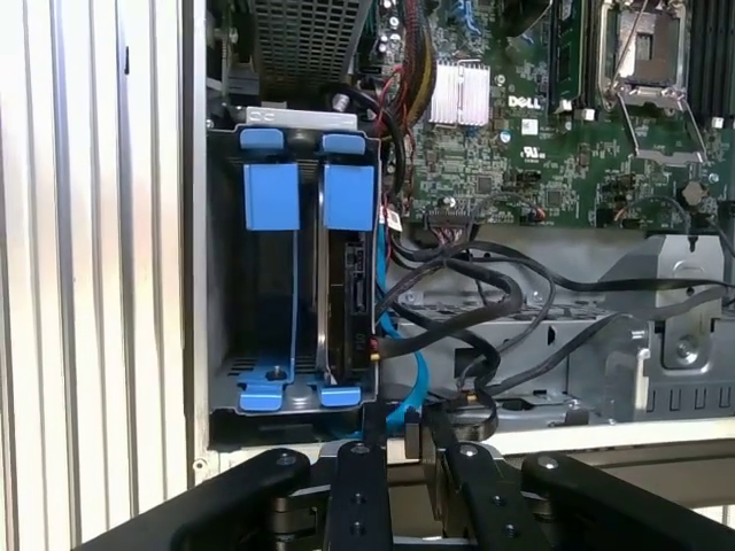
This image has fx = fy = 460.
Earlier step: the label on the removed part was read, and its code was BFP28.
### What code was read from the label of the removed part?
The code was BFP28.

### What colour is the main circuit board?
Green

### Say which is nearer to the lens: the computer case at x=198, y=231 or the point at x=350, y=287.
the computer case

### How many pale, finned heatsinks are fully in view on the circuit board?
There is one finned heatsink.

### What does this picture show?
It shows the inside of an open computer, with a drive cage, cables and a circuit board, seen from above a black robotic gripper.

